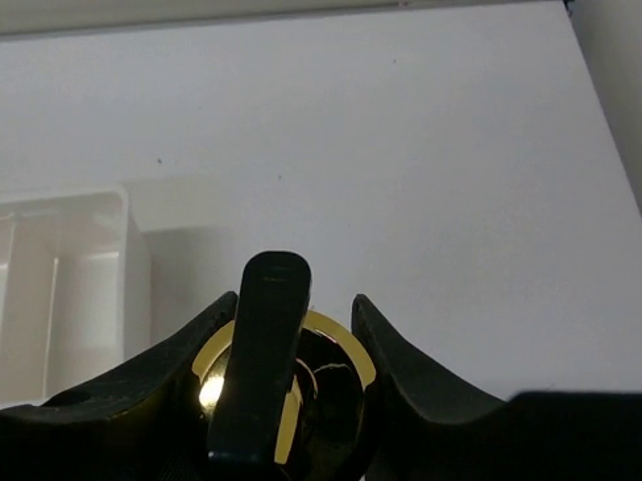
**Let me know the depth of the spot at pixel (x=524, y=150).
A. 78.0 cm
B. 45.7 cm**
B

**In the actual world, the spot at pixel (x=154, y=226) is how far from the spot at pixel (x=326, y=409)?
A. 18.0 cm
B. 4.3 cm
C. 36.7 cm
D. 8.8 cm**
C

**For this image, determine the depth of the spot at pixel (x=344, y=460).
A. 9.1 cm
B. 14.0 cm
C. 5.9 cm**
A

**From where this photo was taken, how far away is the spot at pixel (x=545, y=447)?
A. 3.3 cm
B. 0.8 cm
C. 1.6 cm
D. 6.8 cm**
A

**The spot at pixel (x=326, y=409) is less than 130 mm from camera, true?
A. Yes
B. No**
A

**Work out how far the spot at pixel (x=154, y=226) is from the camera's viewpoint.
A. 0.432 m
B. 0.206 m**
A

